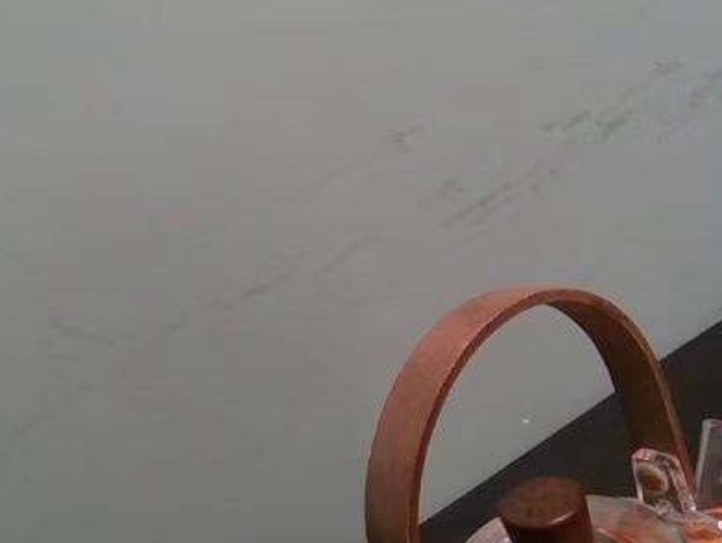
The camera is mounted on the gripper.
Please verify whether the lens is less than 7 inches from the spot at pixel x=54, y=252. Format: JSON -> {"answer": false}
How far off is the spot at pixel x=281, y=309 from whoever took this picture, in inches? Format: JSON -> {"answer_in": 15.8}
Between the spot at pixel x=78, y=100 and the spot at pixel x=469, y=274, how much farther out is the latter, in inches? Format: JSON -> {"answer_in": 3.4}
Can you tell if the spot at pixel x=13, y=220 is more than 33 inches away from the camera? Format: JSON -> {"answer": false}
distance camera the spot at pixel x=200, y=405
[inches] Format: JSON -> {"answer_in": 15.5}
depth of the spot at pixel x=312, y=185
[inches] Format: JSON -> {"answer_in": 15.7}
